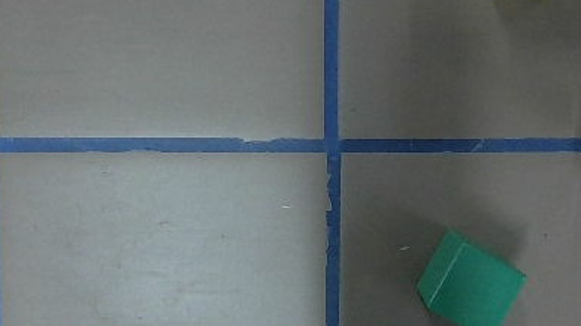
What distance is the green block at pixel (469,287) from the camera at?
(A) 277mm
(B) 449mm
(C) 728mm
B

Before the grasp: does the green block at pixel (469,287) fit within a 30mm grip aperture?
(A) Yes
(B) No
B

